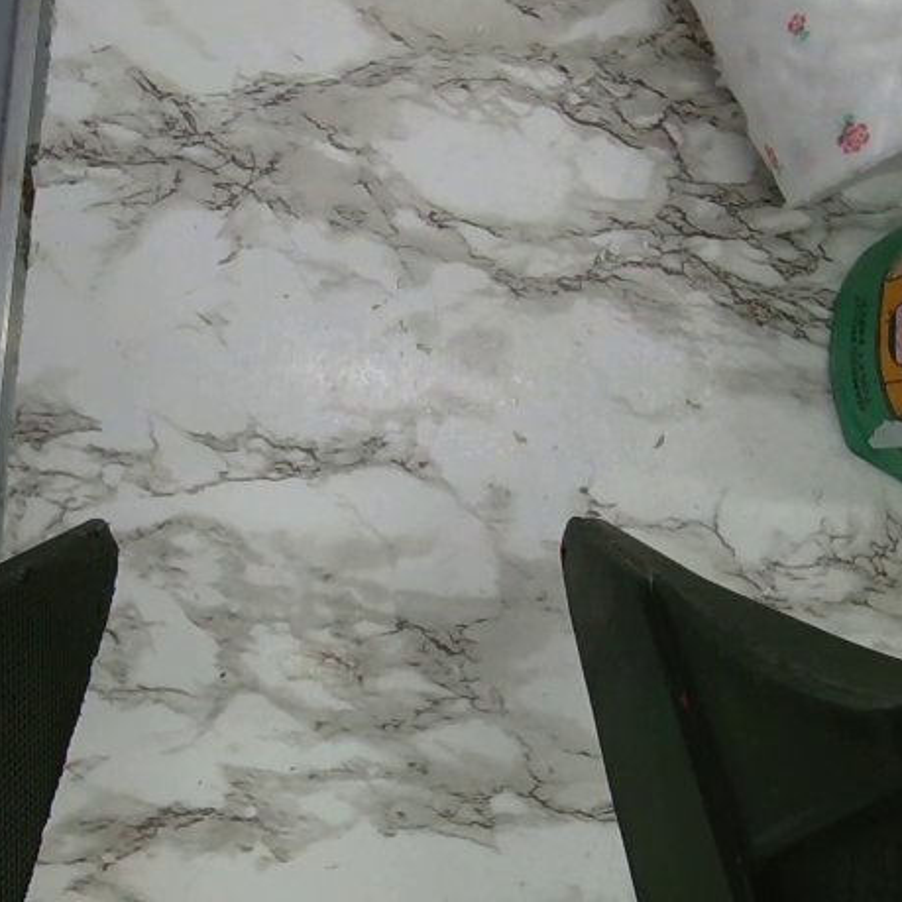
Gripper's trailing side when heading for the white pink-dotted roll, camera view: right or left?
left
Would a rightward sideways sweep of the gripper, in the camera's view, be the direction that could clip the white pink-dotted roll?
yes
